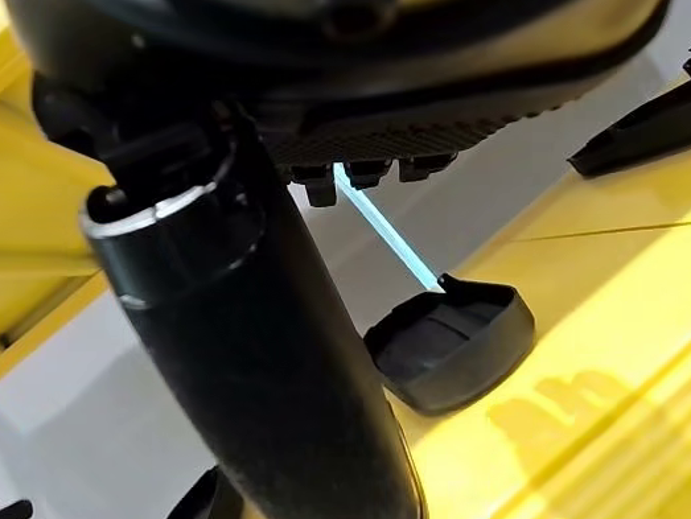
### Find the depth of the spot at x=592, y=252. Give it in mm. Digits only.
413

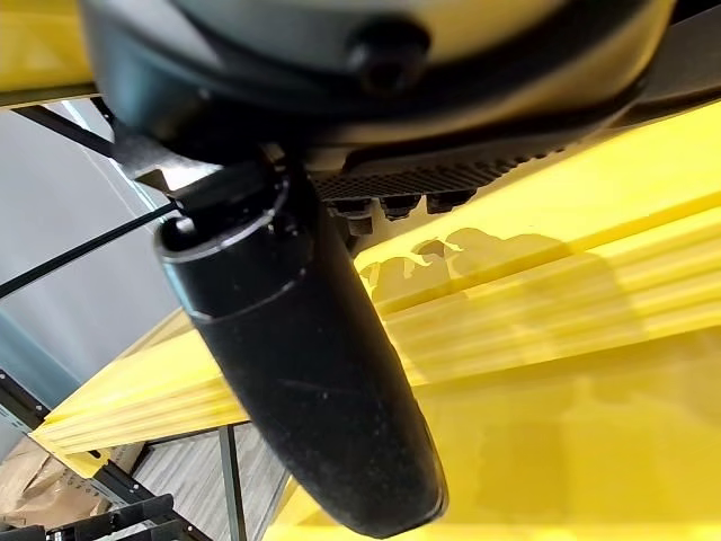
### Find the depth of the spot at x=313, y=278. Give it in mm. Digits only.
66

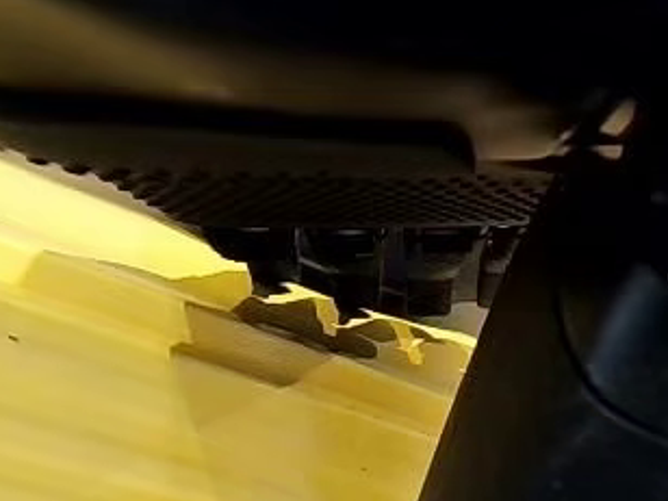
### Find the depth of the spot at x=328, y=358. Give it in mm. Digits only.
113

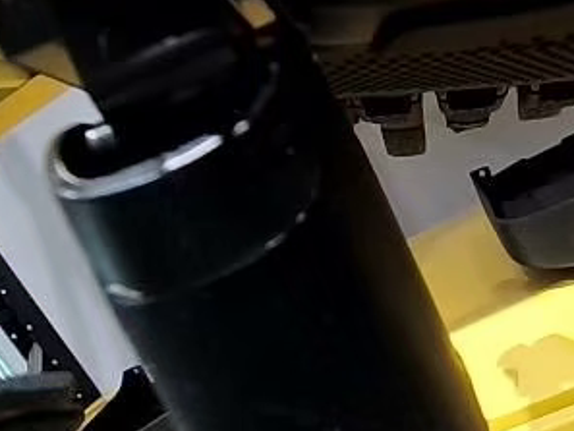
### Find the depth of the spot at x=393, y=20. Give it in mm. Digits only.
63

